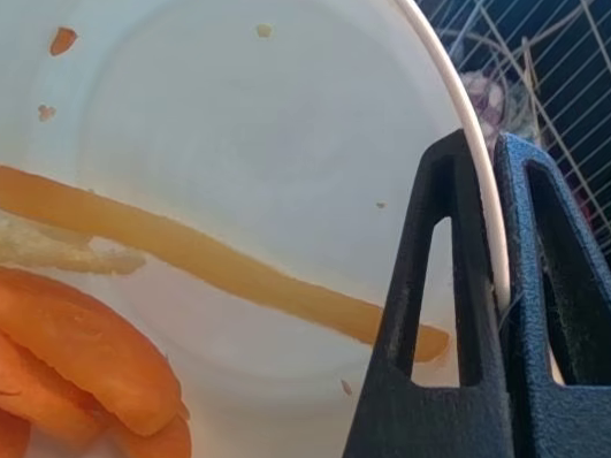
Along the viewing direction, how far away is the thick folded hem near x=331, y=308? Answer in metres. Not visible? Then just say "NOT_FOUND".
NOT_FOUND
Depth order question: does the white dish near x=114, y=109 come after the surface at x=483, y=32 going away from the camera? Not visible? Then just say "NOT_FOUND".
No.
